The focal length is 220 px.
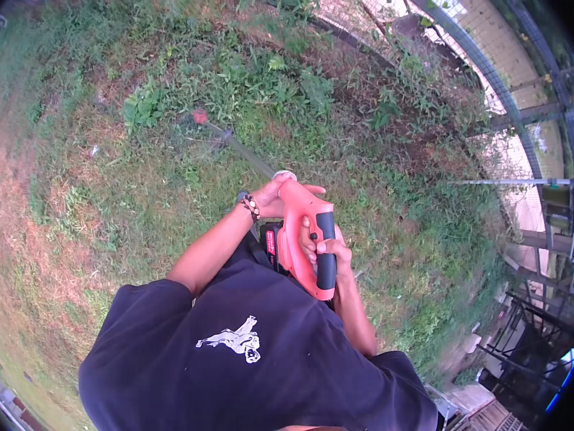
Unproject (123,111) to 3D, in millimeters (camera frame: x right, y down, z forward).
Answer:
(-1019, -659, 993)

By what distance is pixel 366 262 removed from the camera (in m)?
1.396

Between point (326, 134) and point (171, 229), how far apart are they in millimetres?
1122

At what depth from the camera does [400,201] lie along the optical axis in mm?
1395

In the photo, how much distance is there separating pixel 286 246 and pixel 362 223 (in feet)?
3.559

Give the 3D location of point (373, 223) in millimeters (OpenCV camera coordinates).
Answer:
(571, 54, 1383)

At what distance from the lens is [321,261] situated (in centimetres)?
36.8

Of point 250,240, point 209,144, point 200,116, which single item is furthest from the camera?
point 209,144

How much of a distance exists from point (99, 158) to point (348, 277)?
1570mm

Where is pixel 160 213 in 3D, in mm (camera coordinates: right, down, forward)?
(-761, -6, 1172)

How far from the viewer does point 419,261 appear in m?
1.490

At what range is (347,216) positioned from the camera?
4.524 ft

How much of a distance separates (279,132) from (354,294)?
1.120 m

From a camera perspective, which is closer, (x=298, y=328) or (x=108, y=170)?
(x=298, y=328)

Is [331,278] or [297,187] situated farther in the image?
[297,187]

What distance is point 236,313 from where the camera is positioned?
24.9 cm

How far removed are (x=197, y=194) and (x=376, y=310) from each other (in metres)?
1.510

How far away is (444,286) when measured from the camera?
5.097 ft

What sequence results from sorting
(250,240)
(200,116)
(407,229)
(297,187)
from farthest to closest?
(407,229)
(200,116)
(250,240)
(297,187)

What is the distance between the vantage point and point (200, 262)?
0.362 meters

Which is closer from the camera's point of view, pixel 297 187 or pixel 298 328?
pixel 298 328

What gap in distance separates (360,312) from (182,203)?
1.159 meters

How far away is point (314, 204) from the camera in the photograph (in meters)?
0.373
